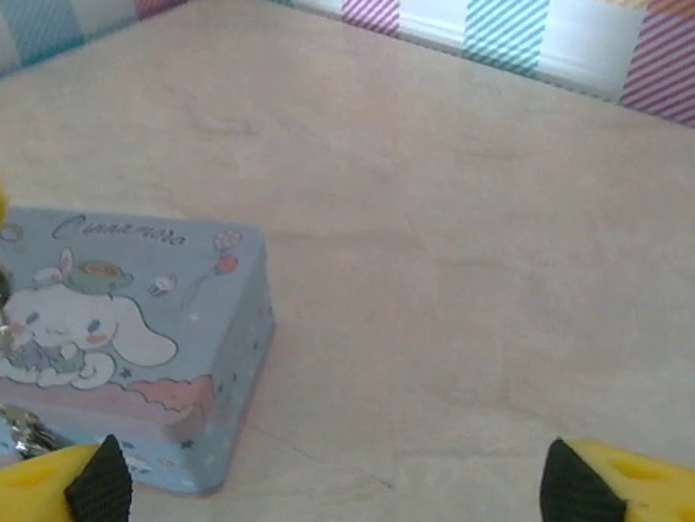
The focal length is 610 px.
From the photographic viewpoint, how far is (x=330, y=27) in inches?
28.41

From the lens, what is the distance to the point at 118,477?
0.092 meters

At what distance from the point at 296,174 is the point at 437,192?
11.8cm

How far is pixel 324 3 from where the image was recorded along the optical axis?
0.756 metres

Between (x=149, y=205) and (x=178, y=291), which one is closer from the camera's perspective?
(x=178, y=291)

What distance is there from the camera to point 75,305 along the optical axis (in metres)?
0.303

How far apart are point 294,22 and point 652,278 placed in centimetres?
52.4

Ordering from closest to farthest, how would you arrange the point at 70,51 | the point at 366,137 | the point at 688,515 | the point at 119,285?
the point at 688,515
the point at 119,285
the point at 366,137
the point at 70,51

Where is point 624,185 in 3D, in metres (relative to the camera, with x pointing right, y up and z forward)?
(0.215, 0.059, 0.479)

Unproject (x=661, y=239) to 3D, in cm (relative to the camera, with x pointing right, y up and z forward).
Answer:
(22.0, 1.5, 43.3)

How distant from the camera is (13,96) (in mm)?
632

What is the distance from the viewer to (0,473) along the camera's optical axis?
80 millimetres

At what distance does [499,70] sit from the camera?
24.47 inches

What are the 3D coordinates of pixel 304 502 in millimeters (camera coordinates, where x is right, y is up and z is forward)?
(-22, -120, 305)

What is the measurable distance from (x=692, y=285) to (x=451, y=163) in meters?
0.200

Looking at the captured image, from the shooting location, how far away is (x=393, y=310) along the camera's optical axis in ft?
1.291

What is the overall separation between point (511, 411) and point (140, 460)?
196 mm

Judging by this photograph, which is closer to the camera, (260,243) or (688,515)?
(688,515)

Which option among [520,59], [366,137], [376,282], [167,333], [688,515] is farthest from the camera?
[520,59]

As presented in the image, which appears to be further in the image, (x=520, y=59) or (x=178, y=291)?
(x=520, y=59)

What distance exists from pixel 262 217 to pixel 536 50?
34.1 cm

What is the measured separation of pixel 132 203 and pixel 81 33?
1.373 ft

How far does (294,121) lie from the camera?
56.8 cm
